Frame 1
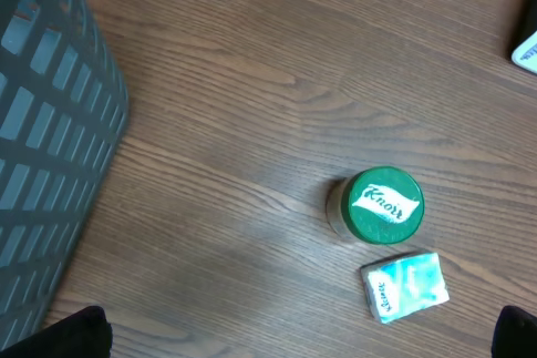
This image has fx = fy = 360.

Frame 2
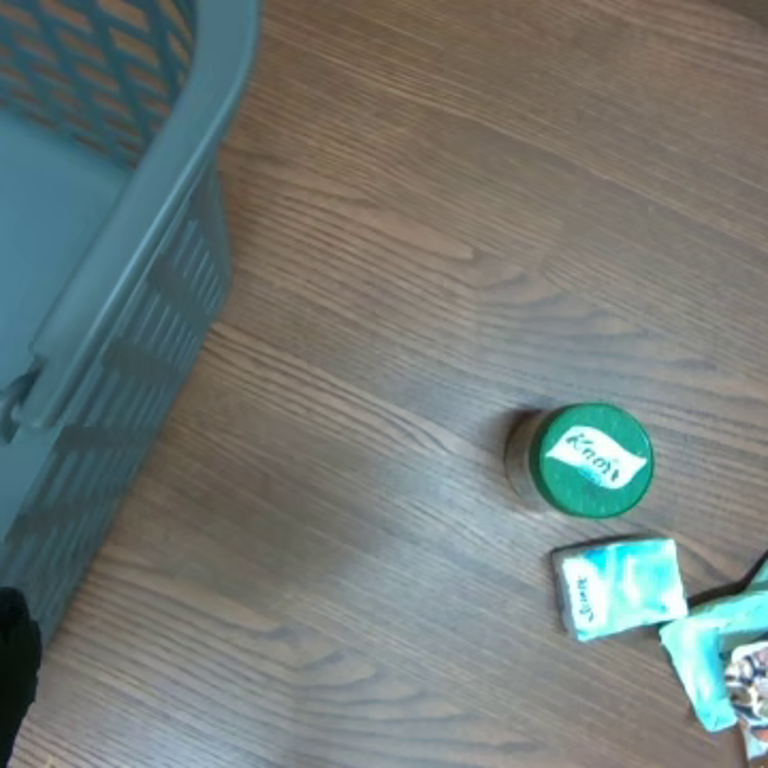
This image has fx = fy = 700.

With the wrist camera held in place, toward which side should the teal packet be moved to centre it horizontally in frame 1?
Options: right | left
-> left
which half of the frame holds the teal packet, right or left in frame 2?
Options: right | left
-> right
